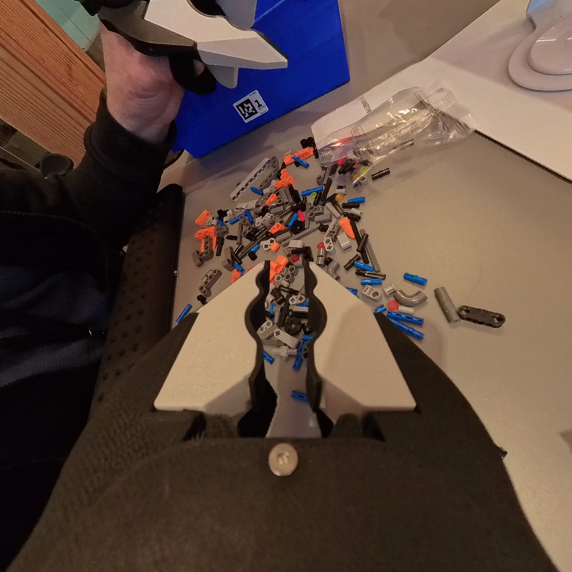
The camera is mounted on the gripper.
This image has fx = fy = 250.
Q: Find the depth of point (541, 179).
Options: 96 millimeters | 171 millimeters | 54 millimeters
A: 171 millimeters
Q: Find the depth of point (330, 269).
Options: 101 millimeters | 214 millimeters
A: 214 millimeters
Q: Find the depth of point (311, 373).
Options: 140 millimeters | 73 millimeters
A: 73 millimeters
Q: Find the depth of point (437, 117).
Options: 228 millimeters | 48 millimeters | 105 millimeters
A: 228 millimeters
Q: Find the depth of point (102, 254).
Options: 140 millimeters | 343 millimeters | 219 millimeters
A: 343 millimeters
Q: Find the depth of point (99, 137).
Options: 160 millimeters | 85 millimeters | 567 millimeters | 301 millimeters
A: 301 millimeters
